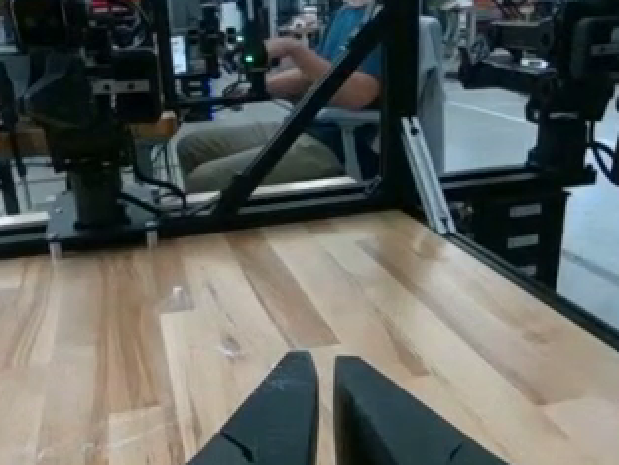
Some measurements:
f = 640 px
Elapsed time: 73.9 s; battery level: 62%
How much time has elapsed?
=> The elapsed time is 73.9 s.
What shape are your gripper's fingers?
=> Long, tapered wedges
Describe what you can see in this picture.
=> A pair of dark gripper fingers points over a bare wooden surface edged by a black metal frame, with robotic equipment around it and a seated person in the background.
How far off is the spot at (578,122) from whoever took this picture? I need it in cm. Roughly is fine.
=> ~81 cm.
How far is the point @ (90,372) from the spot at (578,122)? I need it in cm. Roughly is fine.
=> ~64 cm.
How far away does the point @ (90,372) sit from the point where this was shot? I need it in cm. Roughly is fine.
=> ~46 cm.
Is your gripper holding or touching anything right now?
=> No, nothing is held or touched by the gripper.
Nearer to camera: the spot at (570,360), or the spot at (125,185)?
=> The spot at (570,360).
